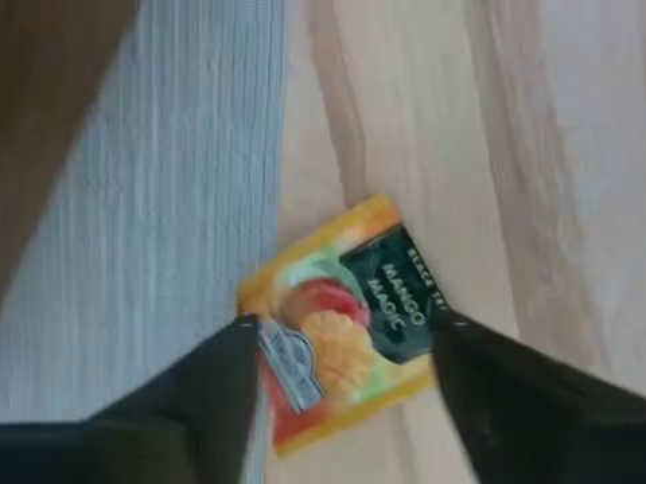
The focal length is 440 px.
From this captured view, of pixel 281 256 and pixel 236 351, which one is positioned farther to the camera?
pixel 281 256

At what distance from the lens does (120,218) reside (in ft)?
0.502

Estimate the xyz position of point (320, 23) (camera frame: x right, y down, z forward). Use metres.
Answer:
(-0.001, -0.069, 0.137)

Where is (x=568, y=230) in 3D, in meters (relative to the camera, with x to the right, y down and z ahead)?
(0.075, -0.003, 0.137)

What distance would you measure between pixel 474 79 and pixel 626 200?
0.193ft

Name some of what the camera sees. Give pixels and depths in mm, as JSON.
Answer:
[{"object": "orange-yellow square tea sachet", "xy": [342, 323], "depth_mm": 134}, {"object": "grey mat", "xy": [166, 202], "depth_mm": 150}, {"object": "wooden table", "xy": [568, 160], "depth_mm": 136}]

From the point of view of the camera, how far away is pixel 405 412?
153mm

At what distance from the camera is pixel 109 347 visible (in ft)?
0.528

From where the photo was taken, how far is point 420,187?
141 mm

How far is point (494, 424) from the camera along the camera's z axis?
0.251ft

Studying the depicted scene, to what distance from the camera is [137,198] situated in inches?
5.95

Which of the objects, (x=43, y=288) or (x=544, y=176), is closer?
(x=544, y=176)

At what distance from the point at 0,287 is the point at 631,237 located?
21.8 centimetres

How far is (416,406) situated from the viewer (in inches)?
5.98

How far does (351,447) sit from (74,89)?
6.20 inches

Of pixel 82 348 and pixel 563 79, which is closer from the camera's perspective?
pixel 563 79

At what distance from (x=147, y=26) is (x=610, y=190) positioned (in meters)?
0.156

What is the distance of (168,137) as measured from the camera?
0.147 meters
